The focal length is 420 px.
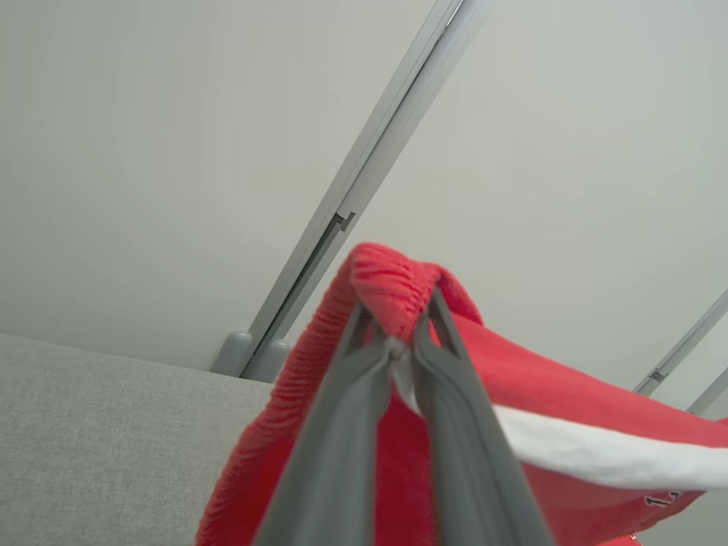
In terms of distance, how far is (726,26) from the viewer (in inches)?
24.98

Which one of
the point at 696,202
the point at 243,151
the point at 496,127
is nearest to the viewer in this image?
the point at 243,151

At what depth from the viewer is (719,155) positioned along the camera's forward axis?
30.28 inches

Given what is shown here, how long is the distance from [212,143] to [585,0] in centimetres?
57.5

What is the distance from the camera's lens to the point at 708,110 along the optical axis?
2.330ft

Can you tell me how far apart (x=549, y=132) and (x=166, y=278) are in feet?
2.103

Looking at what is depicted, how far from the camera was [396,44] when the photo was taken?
54.8 centimetres

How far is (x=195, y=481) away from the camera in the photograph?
1.018ft

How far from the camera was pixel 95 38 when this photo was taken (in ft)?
1.536

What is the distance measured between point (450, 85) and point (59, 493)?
60.6 centimetres

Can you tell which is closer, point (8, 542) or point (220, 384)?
point (8, 542)

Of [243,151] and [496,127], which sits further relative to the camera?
[496,127]

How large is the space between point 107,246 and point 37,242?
7.6 centimetres

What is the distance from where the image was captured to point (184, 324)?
2.199 ft

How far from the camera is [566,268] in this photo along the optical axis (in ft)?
2.727

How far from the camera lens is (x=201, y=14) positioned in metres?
0.482

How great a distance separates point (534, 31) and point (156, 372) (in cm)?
65.1

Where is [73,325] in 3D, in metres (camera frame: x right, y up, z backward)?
(-0.405, -0.074, -0.623)

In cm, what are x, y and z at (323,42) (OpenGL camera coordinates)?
(-5.0, 29.1, -52.6)

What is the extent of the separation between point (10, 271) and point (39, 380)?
1.055 ft

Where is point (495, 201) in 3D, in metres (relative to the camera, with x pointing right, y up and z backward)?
(0.231, 0.126, -0.711)

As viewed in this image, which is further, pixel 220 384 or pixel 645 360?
pixel 645 360

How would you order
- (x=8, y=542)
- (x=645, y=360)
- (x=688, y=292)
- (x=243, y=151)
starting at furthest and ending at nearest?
(x=645, y=360), (x=688, y=292), (x=243, y=151), (x=8, y=542)
